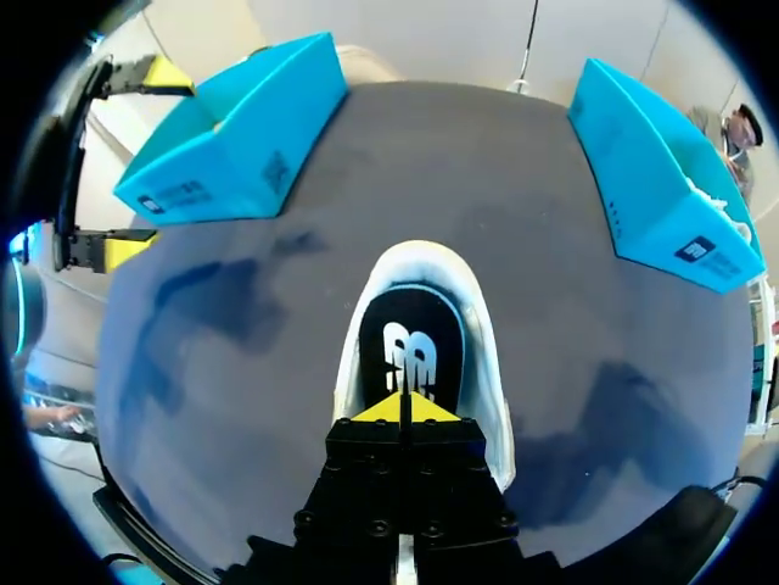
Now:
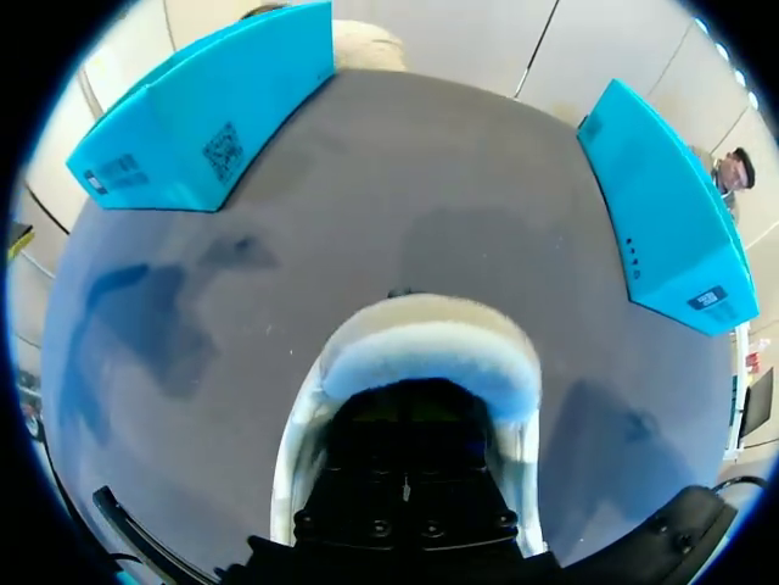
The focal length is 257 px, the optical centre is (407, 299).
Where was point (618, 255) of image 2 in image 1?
[605, 218]
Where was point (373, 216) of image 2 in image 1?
[398, 209]
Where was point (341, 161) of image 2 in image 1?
[369, 169]
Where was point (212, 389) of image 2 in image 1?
[286, 343]
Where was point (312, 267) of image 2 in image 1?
[358, 249]
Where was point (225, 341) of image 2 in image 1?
[297, 307]
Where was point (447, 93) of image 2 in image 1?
[447, 96]
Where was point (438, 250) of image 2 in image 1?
[447, 228]
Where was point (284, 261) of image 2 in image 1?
[337, 247]
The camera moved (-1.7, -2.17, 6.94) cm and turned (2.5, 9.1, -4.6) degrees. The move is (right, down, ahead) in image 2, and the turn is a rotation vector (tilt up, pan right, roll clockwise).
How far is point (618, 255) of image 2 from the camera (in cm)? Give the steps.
Same point in image 1: (605, 218)
Lens distortion: too large to triangulate
Estimated depth ≈ 21.1 cm
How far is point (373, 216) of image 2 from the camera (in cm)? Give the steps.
Same point in image 1: (398, 209)
Lens distortion: small
Without the rotation = (398, 209) rotated by (-2.5, -9.1, 4.6) degrees = (364, 218)
Disparity in x = 364 − 373 = -9 px, too small to triangulate
Estimated depth ≈ 18.7 cm
